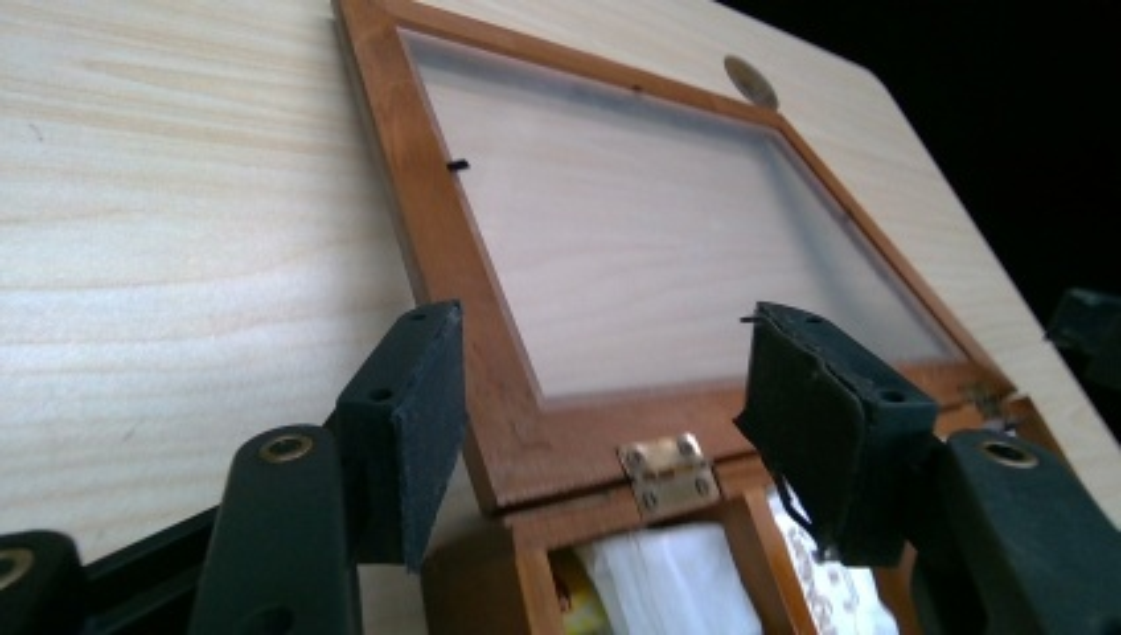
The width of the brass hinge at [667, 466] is 1.6cm.
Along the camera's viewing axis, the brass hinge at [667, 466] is 13.0cm out.
